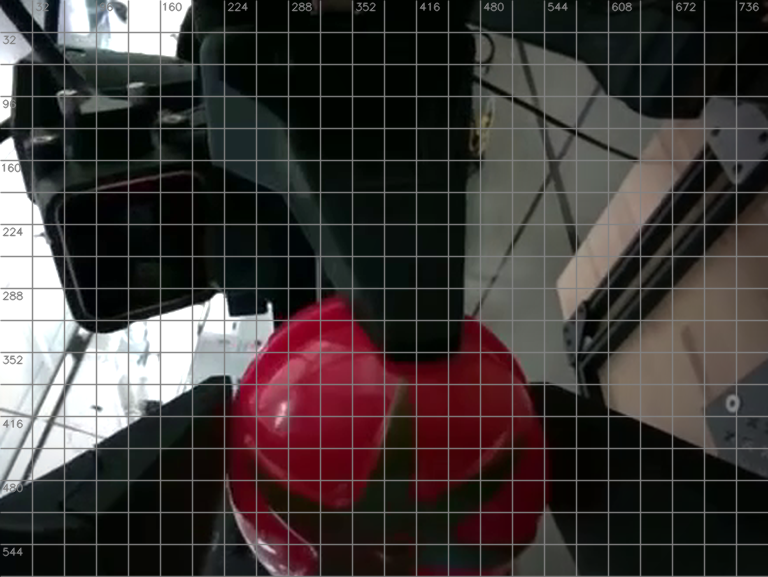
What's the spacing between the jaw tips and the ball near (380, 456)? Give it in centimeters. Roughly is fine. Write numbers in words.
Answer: three centimetres
